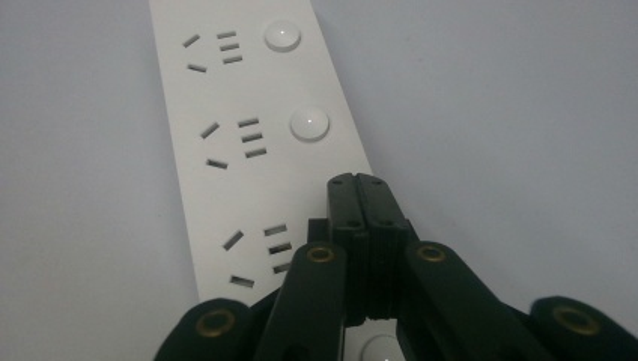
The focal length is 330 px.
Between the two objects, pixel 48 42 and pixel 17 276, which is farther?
pixel 48 42

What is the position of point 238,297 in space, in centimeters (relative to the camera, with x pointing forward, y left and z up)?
(10.2, 2.5, -3.7)

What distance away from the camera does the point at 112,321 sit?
12.6 cm

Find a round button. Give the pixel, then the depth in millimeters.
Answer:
[310,122], 121 millimeters

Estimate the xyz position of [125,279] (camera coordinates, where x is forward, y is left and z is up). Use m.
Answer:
(0.131, 0.078, -0.040)

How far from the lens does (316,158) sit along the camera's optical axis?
0.12 metres

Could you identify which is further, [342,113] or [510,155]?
[510,155]

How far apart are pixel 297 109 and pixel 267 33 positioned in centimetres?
3.6

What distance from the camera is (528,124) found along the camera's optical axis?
6.54 inches

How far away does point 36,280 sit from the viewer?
0.421 feet

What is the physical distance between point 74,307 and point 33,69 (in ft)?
0.38

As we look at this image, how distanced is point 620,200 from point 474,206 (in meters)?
0.07

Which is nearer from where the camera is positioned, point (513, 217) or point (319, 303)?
point (319, 303)

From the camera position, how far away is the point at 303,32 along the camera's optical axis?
13.5cm

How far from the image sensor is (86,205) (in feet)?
0.46

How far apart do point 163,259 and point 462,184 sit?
5.37 inches

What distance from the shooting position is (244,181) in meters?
0.11

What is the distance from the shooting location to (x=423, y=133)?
160 mm
